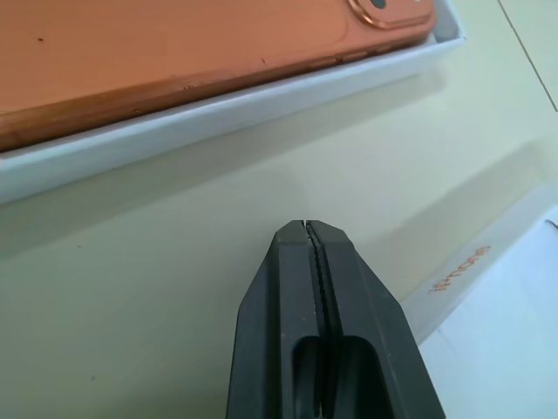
does the box wall @ column 219, row 114 sit further than 40 mm away from the lens
It may not be in the frame, in which case answer 'none'.
yes
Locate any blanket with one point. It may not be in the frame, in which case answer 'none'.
none
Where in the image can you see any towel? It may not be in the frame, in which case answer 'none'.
none
Of the two, point column 57, row 151 and point column 333, row 37, which is closest to the camera? Answer in a sentence.
From the camera's viewpoint, the closer of point column 57, row 151 and point column 333, row 37 is point column 57, row 151.
